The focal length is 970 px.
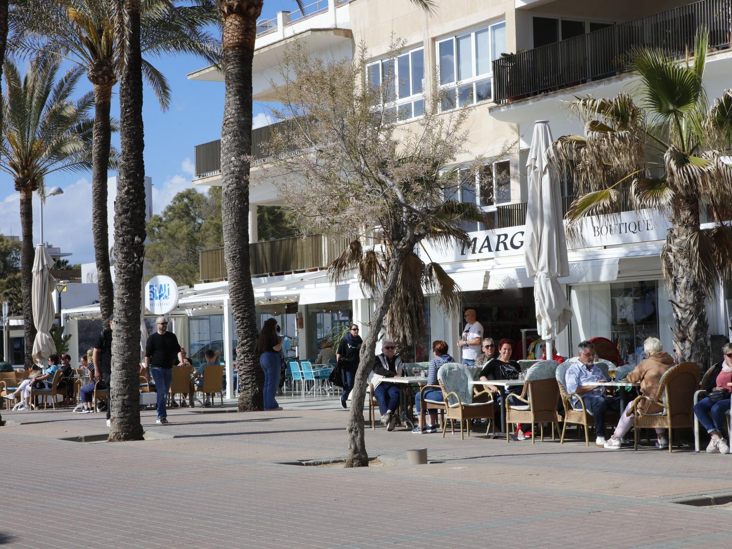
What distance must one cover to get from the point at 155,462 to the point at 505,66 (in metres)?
13.2

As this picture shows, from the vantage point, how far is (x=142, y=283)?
685 inches

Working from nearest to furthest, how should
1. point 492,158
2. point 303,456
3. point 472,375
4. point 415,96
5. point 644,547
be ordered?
point 644,547
point 303,456
point 472,375
point 492,158
point 415,96

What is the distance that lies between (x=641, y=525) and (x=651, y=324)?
13.0m

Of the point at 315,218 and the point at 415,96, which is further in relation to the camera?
the point at 415,96

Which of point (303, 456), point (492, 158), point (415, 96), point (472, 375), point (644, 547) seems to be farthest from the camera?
point (415, 96)

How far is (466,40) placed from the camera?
23.2 meters

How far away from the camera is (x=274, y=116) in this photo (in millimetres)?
16186

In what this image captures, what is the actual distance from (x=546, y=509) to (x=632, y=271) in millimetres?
12091

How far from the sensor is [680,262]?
12658 millimetres

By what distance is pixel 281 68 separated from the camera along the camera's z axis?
1664cm

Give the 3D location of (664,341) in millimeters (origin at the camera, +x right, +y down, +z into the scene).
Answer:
(5711, 1276, 18584)

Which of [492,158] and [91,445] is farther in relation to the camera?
[492,158]

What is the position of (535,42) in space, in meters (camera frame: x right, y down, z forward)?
(3.91, -5.35, 22.36)

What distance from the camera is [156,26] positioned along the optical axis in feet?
77.6

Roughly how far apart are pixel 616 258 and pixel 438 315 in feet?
23.0

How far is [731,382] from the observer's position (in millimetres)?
11144

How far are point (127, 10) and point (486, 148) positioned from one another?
10.4m

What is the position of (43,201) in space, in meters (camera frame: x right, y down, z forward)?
(-13.68, -3.11, 40.97)

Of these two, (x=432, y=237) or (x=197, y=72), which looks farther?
(x=197, y=72)

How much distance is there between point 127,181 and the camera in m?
14.0

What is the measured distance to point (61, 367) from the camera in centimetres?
2183

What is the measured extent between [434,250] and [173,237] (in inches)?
1699
